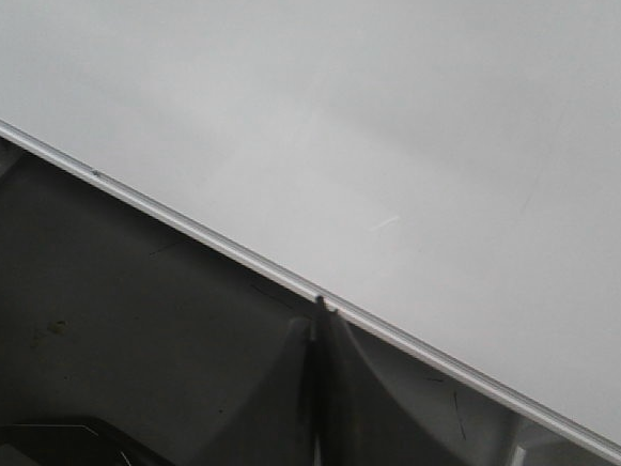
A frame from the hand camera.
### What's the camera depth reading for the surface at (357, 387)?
Around 8.4 cm.

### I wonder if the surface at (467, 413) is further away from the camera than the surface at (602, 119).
Yes.

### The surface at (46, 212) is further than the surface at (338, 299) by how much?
Around 78.4 cm.

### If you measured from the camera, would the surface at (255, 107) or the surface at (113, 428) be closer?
The surface at (255, 107).

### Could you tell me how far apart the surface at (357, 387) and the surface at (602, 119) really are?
Around 30.5 cm.

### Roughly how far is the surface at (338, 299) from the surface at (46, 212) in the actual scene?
Around 101.9 cm.

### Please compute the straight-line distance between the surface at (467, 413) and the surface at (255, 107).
Around 90.9 cm.

